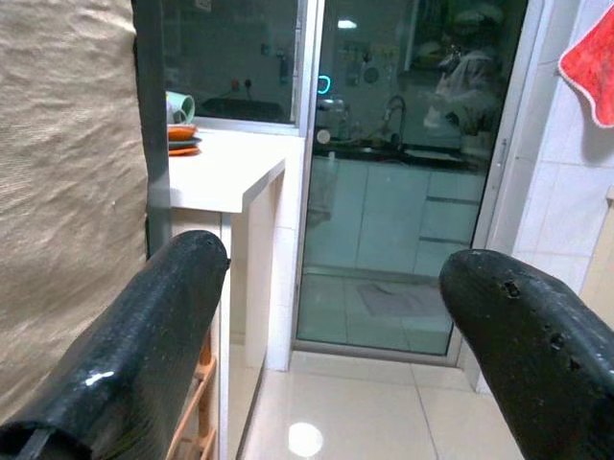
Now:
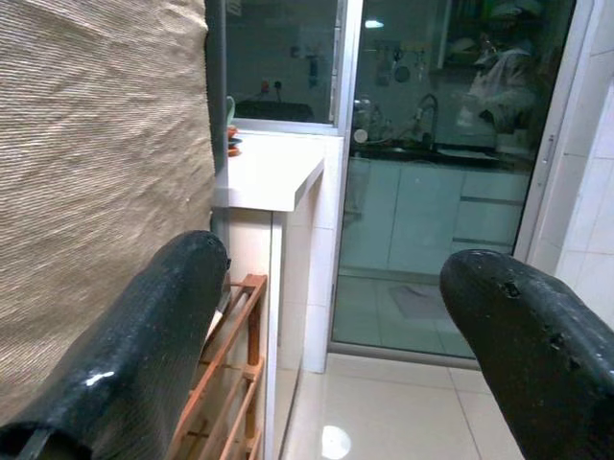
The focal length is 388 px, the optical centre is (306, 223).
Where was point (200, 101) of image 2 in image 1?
[129, 104]
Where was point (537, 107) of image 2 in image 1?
[498, 111]
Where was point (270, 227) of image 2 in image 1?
[219, 227]
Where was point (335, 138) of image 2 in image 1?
[296, 138]
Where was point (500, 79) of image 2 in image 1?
[462, 81]
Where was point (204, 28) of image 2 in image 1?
[132, 32]
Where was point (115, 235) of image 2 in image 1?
[18, 240]
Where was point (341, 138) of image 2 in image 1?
[302, 138]
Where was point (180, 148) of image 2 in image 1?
[103, 152]
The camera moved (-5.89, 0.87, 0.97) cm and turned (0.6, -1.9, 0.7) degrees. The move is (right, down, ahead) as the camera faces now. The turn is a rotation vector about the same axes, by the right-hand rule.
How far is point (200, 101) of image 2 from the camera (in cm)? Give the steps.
In image 1: (129, 104)
Lens distortion: small
With the camera's turn undone = (129, 104) rotated by (-0.6, 1.9, -0.7) degrees = (143, 112)
Parallax in x = 143 - 200 = -57 px
Pixels from centre = 143 - 306 = -163 px
Depth = (focal length * move right - pixels from centre * move ahead) / parallax = (388 * (-5.89) - (-163) * 0.97) / (-57) = (-2285.32 - (-158.11)) / (-57) = -2127.21 / (-57) = 37.3 cm
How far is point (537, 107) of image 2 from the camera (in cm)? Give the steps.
In image 1: (498, 111)
Lens distortion: small
With the camera's turn undone = (498, 111) rotated by (-0.6, 1.9, -0.7) degrees = (512, 111)
Parallax in x = 512 - 537 = -25 px
Pixels from centre = 512 - 306 = 206 px
Depth = (focal length * move right - pixels from centre * move ahead) / parallax = (388 * (-5.89) - 206 * 0.97) / (-25) = (-2285.32 - 199.82) / (-25) = -2485.14 / (-25) = 99.4 cm
